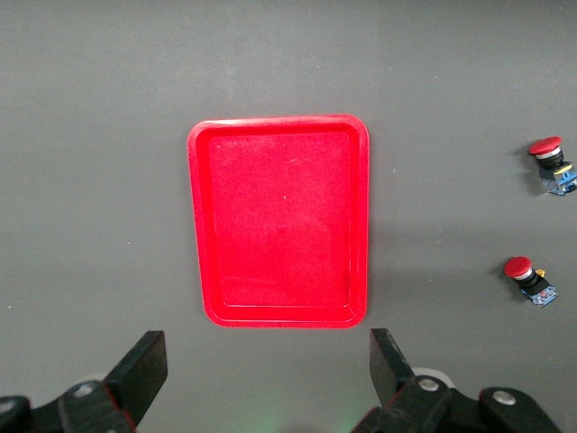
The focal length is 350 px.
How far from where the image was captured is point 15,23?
52.0 cm

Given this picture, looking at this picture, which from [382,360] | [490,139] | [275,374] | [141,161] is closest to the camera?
[382,360]

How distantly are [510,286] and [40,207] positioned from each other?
78.4cm

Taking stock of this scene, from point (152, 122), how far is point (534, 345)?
70.9 cm

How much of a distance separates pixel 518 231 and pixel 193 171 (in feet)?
1.650

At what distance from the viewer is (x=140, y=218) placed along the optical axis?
1.889 feet

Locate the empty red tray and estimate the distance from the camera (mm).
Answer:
[279, 221], 556 mm

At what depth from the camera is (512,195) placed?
0.518 metres

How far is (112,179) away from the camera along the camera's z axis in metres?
0.564

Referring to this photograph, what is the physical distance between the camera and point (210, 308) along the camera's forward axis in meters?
0.579

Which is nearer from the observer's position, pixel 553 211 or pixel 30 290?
pixel 553 211

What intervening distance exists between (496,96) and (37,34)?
67.9cm

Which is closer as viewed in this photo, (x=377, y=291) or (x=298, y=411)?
(x=377, y=291)

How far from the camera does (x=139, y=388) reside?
125 mm

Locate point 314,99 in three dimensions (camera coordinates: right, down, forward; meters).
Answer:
(0.033, -0.176, 0.510)

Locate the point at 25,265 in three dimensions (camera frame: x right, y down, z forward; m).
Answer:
(-0.471, 0.080, 0.614)

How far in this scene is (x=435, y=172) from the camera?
519mm

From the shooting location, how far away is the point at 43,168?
56.9 cm
